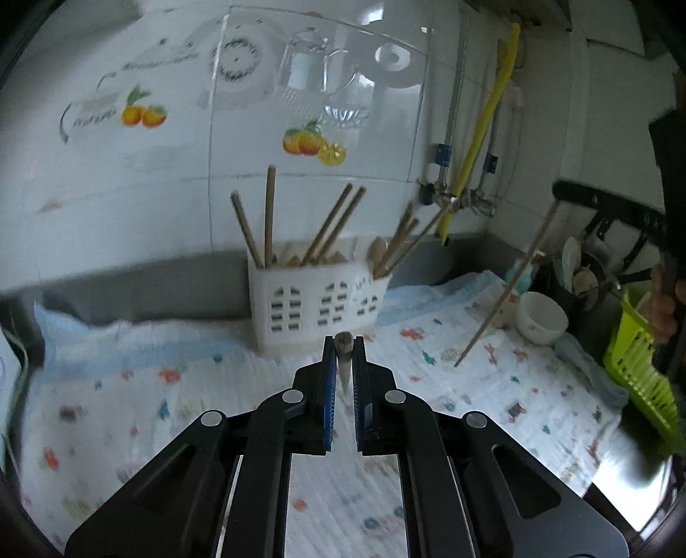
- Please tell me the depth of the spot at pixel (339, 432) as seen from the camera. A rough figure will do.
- Approximately 260 mm.
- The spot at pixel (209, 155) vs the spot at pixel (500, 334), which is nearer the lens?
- The spot at pixel (209, 155).
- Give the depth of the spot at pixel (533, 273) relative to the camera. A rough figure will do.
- Approximately 507 mm.
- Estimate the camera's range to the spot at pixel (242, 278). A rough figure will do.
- Approximately 365 mm.
